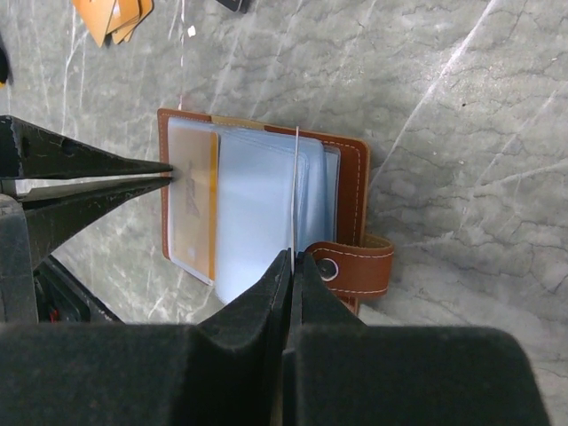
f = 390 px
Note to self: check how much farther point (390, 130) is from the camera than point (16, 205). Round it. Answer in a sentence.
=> The gap is 5 cm.
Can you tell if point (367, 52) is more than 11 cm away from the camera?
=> yep
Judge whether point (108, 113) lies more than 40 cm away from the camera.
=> nope
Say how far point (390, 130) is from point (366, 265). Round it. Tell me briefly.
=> Somewhere around 5 cm.
